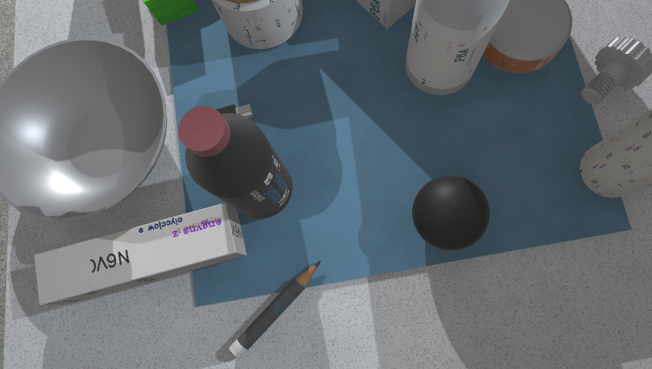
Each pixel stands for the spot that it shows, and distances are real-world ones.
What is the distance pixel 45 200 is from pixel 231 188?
23.6 cm

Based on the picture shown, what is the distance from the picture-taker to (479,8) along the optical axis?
13.19 inches

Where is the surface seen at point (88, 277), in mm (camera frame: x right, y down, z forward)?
(-214, 84, 426)

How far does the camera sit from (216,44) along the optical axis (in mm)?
512

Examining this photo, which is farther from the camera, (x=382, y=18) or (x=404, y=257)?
(x=382, y=18)

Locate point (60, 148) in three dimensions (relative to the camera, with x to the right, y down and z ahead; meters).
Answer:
(-0.279, -0.038, 0.497)

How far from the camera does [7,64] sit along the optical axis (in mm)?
1270

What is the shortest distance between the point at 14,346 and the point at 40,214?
14.1 cm

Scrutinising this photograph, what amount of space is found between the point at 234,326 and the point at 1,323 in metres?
0.97

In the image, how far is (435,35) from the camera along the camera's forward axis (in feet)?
1.25

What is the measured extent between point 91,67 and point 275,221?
25.0 cm

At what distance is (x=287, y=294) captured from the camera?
0.43 metres

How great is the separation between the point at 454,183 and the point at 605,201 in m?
0.16

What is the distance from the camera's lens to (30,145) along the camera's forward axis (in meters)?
0.48

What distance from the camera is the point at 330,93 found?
0.49 metres

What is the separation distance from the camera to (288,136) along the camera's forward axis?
482mm

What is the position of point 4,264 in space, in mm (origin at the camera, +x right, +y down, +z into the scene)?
(-782, 193, 1150)

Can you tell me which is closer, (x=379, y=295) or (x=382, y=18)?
(x=379, y=295)

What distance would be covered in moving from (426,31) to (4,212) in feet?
3.95

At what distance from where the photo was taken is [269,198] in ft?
1.33

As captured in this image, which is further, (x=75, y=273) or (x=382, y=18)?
(x=382, y=18)
